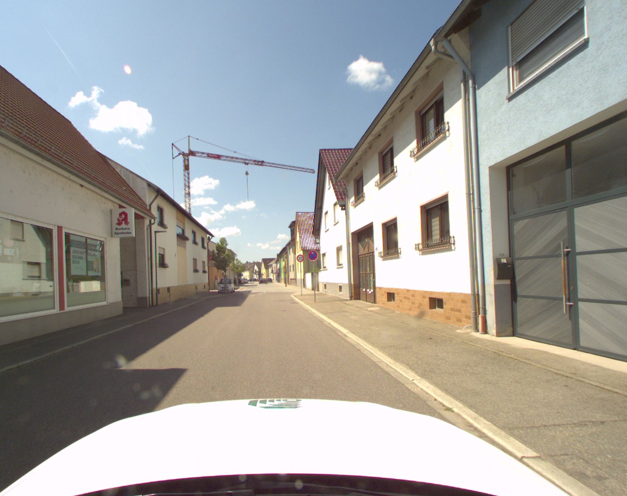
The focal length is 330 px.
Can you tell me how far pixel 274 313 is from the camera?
44.7 feet

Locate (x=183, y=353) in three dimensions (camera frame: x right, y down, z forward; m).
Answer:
(-2.69, 2.12, 6.27)

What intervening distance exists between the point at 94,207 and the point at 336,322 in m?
10.3

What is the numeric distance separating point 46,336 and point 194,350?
5.31m

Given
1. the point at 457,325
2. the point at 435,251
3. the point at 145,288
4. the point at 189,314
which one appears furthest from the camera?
the point at 145,288

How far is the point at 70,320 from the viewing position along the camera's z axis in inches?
387

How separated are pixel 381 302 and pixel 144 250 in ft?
42.7

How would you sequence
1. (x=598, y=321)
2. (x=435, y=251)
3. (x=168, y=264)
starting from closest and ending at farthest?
(x=598, y=321) < (x=435, y=251) < (x=168, y=264)

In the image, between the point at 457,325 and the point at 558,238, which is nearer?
the point at 558,238

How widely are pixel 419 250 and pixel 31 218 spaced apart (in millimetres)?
11429

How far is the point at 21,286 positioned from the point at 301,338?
26.7ft

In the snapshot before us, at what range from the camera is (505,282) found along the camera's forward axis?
7480mm

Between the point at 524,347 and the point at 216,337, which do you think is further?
the point at 216,337

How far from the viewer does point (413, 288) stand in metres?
11.1

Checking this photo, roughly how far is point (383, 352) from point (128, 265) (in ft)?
54.0

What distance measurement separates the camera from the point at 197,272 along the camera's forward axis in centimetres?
3165

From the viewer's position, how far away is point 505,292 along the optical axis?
7.48 meters

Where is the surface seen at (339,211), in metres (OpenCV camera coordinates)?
(1.48, -2.13, 20.76)

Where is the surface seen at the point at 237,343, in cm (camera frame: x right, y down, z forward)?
(-179, 219, 733)

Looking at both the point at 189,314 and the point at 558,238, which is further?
the point at 189,314

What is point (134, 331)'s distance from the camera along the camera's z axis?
929cm

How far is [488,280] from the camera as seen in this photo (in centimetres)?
759

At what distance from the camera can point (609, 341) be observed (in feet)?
18.0
